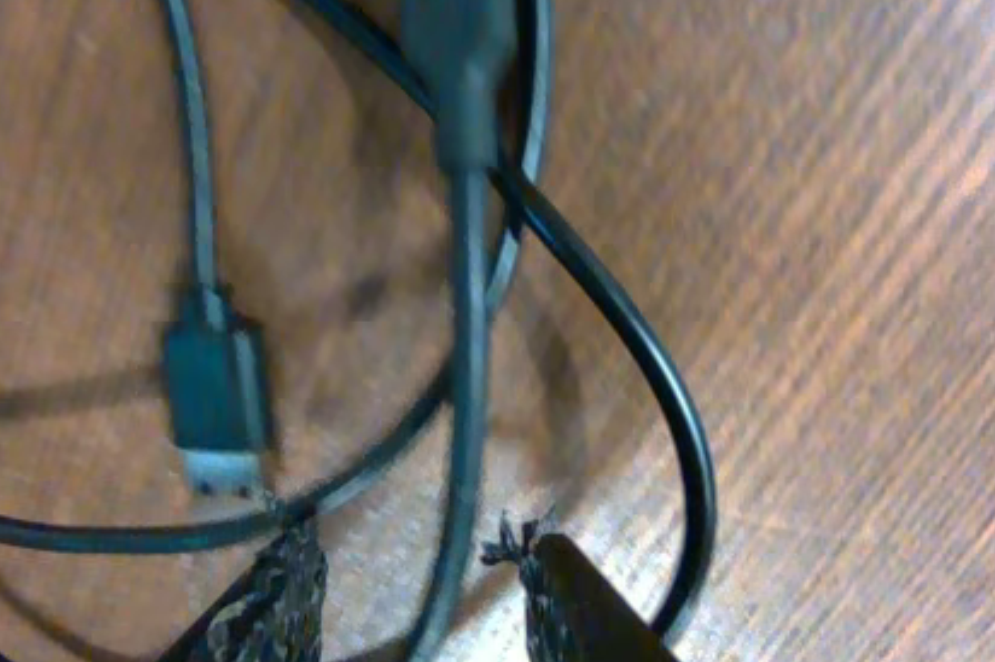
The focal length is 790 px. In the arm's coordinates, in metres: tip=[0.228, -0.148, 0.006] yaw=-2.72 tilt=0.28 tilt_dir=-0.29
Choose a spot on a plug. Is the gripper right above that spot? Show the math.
Plug: at (211, 344)
Spot straight below the gripper: (440, 552)
Gap right in the picture ≈ -0.031 m
Gap up in the picture ≈ 0.025 m
Picture right, in the arm's axes = (cos(yaw), sin(yaw)) = (cos(-2.72), sin(-2.72)) = (-0.912, -0.409)
Picture up, in the arm's axes = (-sin(yaw), cos(yaw)) = (0.409, -0.912)
Move = gap right × picture right + gap up × picture up = -0.031 × (-0.912, -0.409) + 0.025 × (0.409, -0.912) = (0.038, -0.010) m
Goal = tip + move = (0.228, -0.148) + (0.038, -0.010) = (0.266, -0.158) m
Distance to move = √(0.038² + (-0.010)²) = 0.039 m
Lined up (within 0.02 m)? 0.039 ≥ 0.02, so no
